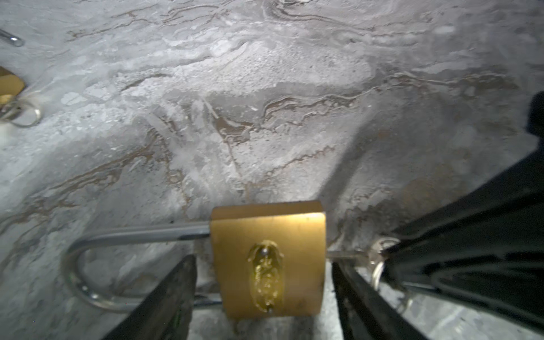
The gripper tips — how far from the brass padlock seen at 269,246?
~2.7 cm

